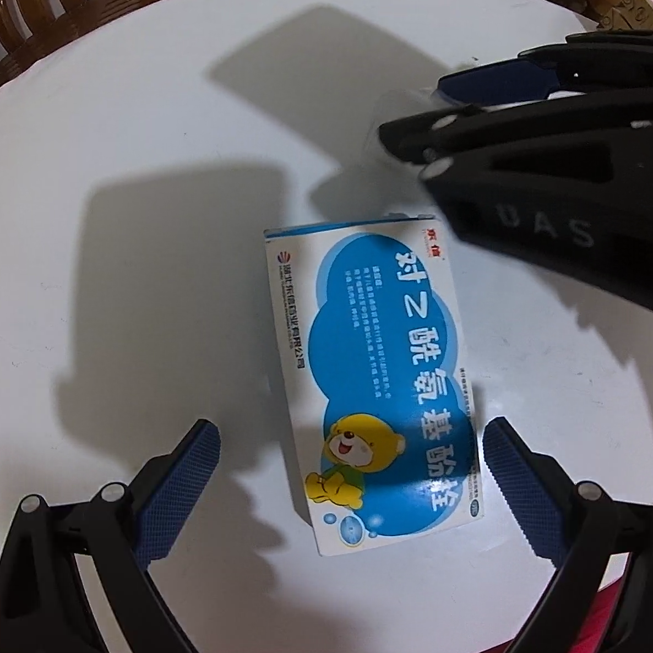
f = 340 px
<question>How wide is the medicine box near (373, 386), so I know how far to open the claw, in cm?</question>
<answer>Around 5.9 centimetres</answer>
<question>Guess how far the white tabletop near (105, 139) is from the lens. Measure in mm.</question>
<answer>Around 123 millimetres</answer>
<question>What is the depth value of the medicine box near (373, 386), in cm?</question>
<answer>Around 10.4 centimetres</answer>
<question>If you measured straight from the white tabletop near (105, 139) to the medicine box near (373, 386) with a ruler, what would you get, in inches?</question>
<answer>Around 7.2 inches</answer>
